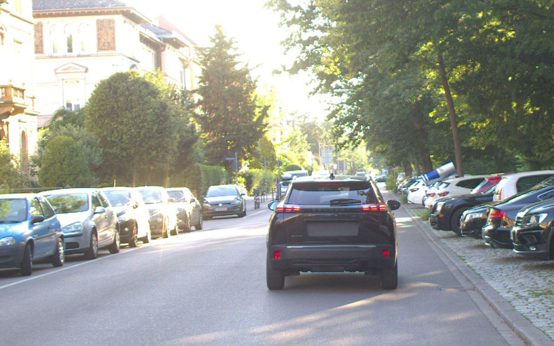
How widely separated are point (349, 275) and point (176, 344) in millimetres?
5563

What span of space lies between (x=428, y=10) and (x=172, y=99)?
2591 centimetres

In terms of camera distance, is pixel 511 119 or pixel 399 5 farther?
pixel 511 119

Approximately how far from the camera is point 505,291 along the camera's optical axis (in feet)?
60.7

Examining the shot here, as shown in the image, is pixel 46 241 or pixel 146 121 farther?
pixel 146 121

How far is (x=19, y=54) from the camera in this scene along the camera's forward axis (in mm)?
68507

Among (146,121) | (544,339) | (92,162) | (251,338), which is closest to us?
(544,339)

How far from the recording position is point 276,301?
17.6m

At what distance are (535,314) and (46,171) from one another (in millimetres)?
47800

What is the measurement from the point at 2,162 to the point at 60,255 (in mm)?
37156

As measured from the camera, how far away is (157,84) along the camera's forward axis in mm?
63760

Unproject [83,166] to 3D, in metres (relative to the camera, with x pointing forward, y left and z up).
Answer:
(57.80, 7.92, 0.27)

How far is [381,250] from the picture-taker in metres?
17.8

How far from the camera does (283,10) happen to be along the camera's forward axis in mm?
74711

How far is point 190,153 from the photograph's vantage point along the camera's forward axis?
75308 mm

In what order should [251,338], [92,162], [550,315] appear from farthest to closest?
1. [92,162]
2. [550,315]
3. [251,338]

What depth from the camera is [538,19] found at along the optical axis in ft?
163

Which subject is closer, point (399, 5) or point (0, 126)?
point (399, 5)

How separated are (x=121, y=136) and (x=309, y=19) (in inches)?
799

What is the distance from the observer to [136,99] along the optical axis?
62948 millimetres

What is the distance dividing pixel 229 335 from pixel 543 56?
3559 centimetres

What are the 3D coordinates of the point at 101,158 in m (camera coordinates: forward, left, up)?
(60.41, 7.50, 0.64)

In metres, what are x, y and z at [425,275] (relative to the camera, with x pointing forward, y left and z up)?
(21.90, -2.31, -1.59)
